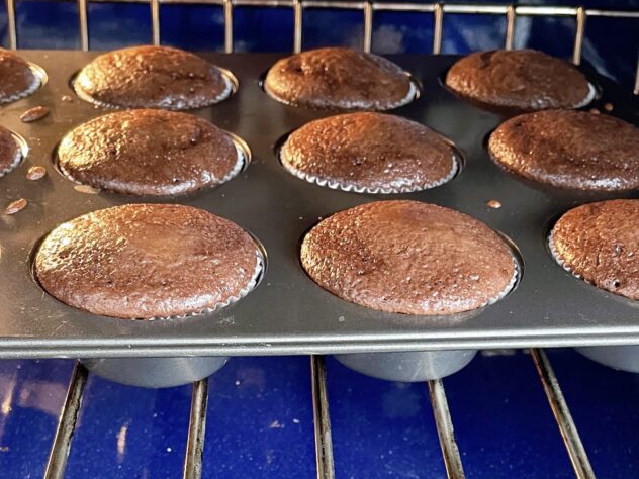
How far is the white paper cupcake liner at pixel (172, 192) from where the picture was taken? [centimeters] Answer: approximately 52.3 centimeters
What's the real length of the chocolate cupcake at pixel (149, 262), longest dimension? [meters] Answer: approximately 0.073 meters
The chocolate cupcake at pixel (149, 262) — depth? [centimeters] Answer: approximately 47.3 centimeters
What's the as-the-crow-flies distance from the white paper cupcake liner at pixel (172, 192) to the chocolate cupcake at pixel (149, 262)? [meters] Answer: approximately 0.059 meters
